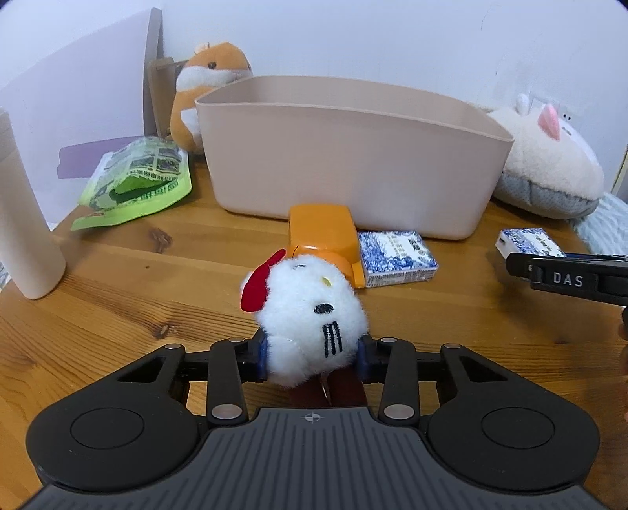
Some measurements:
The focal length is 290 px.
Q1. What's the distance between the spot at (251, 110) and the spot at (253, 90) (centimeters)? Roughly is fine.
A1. 18 centimeters

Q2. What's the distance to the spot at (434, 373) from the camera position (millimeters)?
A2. 91 millimeters

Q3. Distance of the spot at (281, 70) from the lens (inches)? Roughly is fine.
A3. 19 inches

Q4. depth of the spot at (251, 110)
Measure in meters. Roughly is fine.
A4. 0.20 meters

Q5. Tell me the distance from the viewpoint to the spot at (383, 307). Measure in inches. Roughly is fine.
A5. 8 inches

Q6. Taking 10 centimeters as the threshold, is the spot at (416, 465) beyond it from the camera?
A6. no

